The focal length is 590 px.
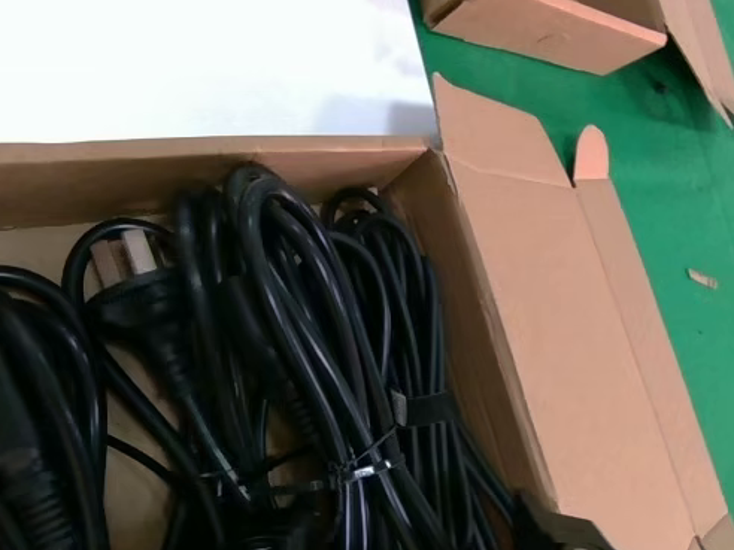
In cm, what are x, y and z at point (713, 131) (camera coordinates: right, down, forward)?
(31.3, -12.9, 51.5)

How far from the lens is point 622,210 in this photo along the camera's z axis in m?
0.411

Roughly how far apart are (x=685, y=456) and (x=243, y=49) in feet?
1.165

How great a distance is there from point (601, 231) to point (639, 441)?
0.451ft

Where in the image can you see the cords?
(278,370)

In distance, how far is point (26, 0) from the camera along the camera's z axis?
0.730ft

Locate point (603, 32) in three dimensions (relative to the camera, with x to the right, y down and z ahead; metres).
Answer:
(0.152, -0.157, 0.372)

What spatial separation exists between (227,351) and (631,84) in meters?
0.421

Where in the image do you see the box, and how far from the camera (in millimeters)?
[173, 169], 187 millimeters

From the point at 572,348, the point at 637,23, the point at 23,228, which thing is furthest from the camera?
the point at 637,23

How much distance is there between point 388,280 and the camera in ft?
0.761

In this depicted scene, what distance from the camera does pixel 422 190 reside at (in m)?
0.252

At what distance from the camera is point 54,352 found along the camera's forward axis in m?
0.173

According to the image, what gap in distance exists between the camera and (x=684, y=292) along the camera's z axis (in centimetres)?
42.4

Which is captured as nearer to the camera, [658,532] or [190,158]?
[190,158]

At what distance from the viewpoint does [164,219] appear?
0.216m

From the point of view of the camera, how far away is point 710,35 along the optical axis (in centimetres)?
56.0

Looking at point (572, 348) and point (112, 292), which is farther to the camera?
point (572, 348)

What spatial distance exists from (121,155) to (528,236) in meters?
0.220
